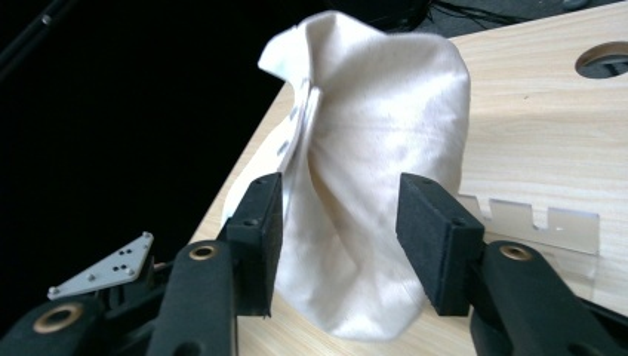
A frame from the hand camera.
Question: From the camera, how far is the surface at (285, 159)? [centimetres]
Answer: About 12.9 centimetres.

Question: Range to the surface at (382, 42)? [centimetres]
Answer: About 17.0 centimetres.

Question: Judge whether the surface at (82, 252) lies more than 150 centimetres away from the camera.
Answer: Nope.

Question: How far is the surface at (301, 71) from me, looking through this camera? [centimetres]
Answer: About 16.0 centimetres.

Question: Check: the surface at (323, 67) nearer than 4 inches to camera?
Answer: Nope.

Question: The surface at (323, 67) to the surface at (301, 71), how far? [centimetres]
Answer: About 1.4 centimetres.

